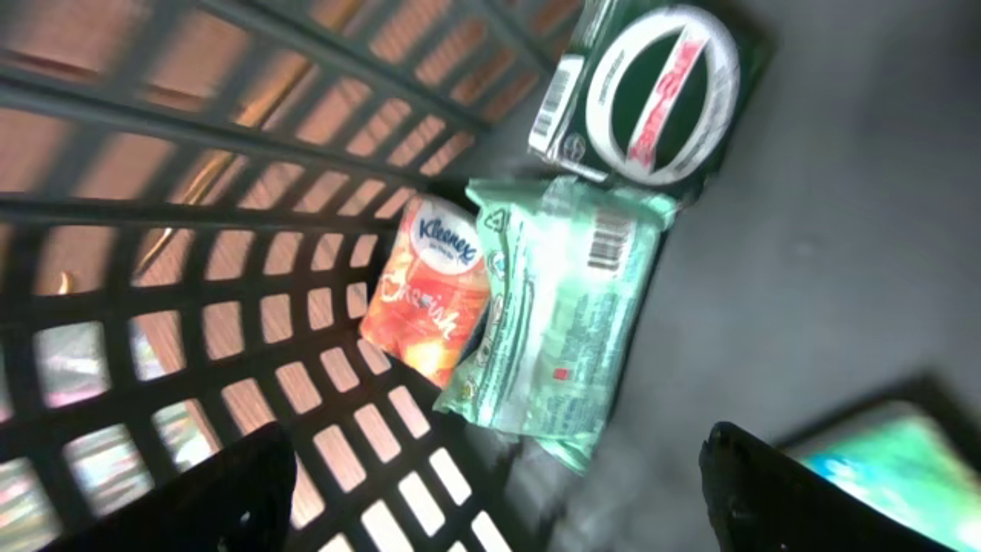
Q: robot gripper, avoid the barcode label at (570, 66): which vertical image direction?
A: down
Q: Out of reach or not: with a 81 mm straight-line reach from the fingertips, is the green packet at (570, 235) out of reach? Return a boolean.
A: true
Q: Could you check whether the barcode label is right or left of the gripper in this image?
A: right
